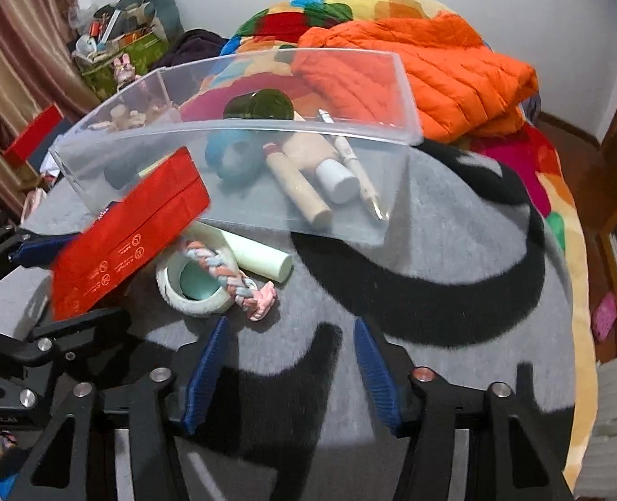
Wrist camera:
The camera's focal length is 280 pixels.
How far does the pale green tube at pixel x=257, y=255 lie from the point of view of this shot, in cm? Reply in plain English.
About 13.7 centimetres.

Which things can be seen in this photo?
The photo shows a clear plastic box holding small items, a red packet, a pale green tube, a ring-shaped roll, a braided rope, an orange quilted item, patterned bedding and black gripper jaws with blue pads.

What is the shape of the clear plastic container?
The clear plastic container is rectangular with an open top.

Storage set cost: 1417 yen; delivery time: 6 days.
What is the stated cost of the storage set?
1417 yen.

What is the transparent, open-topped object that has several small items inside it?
A clear plastic storage box.

